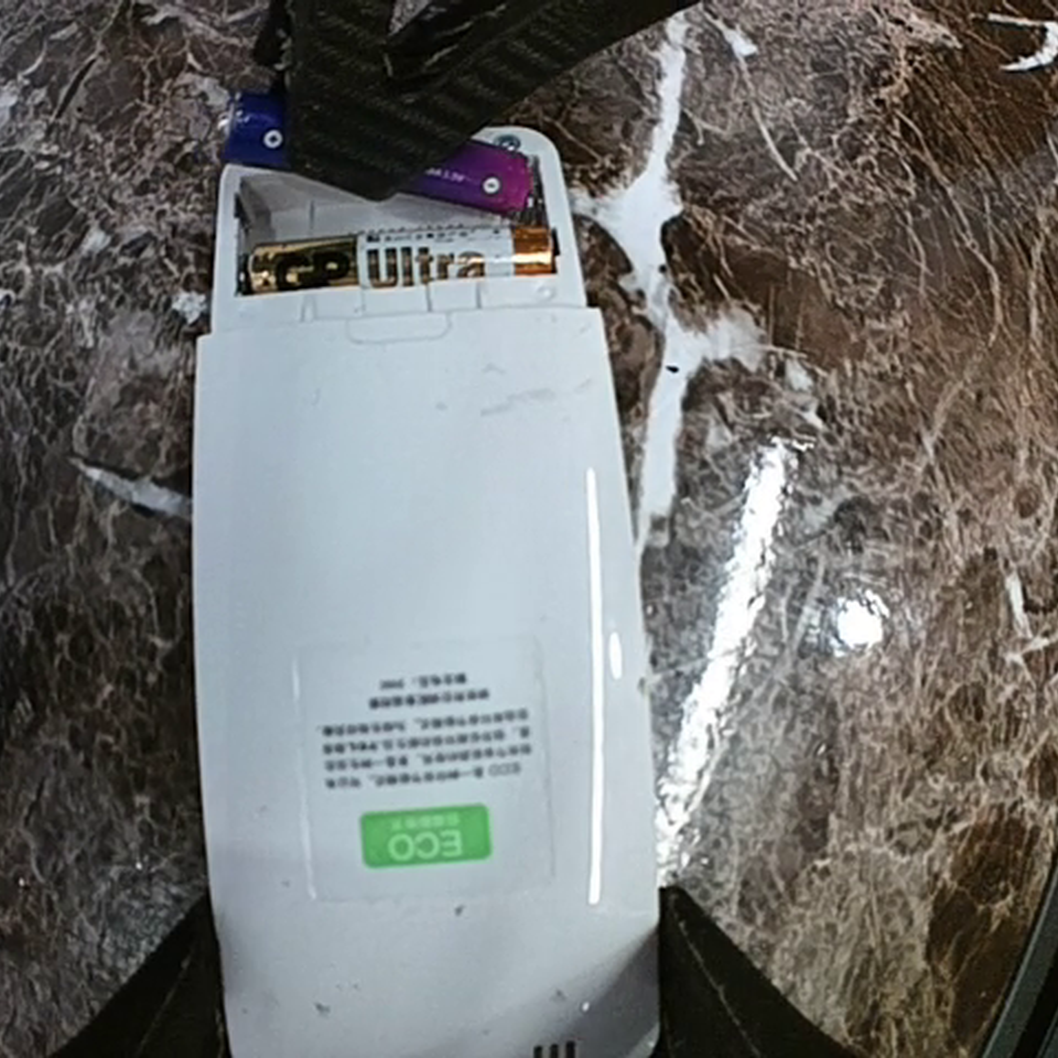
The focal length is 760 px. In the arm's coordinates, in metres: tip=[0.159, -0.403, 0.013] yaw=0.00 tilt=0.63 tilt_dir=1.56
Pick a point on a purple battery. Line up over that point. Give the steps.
Purple battery: at (490, 173)
Where the gripper would land: (445, 932)
Gap right in the image: about 0.009 m
Gap up in the image: about 0.102 m
Image right, in the arm's axes = (cos(yaw), sin(yaw)) = (cos(0.00), sin(0.00)) = (1.000, 0.000)
Image up, in the arm's axes = (-sin(yaw), cos(yaw)) = (0.000, 1.000)
Move = gap right * image right + gap up * image up = 0.009 * (1.000, 0.000) + 0.102 * (0.000, 1.000) = (0.009, 0.102) m
Target = tip + move = (0.159, -0.403) + (0.009, 0.102) = (0.168, -0.301) m
Length of the move = sqrt(0.009^2 + 0.102^2) = 0.102 m
Lined up already (within 0.02 m)? 0.102 >= 0.02, so no
